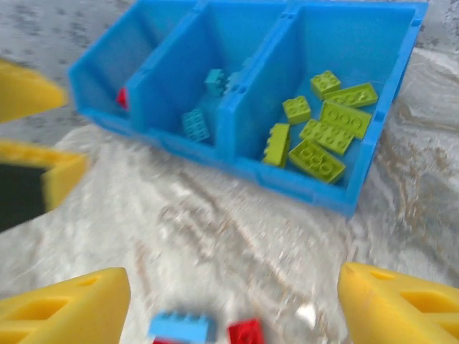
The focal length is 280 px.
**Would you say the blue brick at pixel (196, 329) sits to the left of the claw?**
yes

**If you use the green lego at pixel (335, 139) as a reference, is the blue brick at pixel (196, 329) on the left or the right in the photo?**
left

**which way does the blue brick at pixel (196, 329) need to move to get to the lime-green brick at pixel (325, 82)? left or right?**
right

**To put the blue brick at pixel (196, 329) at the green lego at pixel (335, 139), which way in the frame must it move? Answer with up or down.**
up

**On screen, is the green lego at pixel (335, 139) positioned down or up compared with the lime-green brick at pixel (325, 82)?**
down

